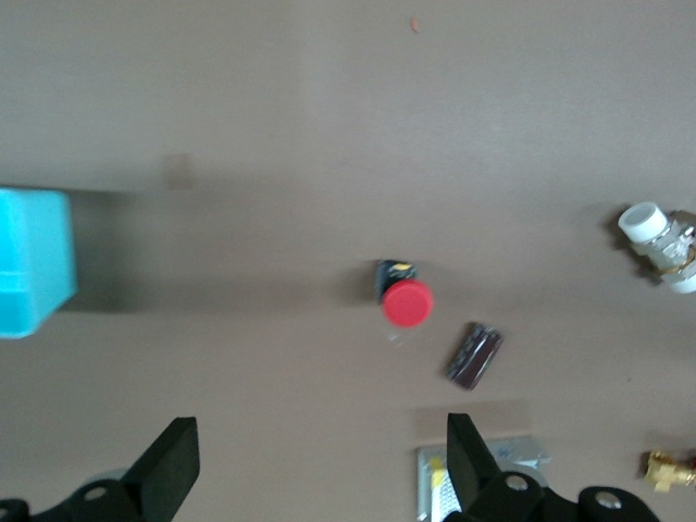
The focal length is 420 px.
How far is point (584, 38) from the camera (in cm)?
35.6
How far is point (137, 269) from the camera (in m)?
0.375
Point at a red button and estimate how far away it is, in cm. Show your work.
Pixel: (407, 303)
Endpoints: (383, 303), (433, 303)
Size in the image = 433 - 383 = 50 px
Actual size ≈ 3.9 cm
Distance = focal length × actual size / size in the image = 420 × 3.9 / 50 = 32.8 cm
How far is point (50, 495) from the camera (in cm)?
42.4
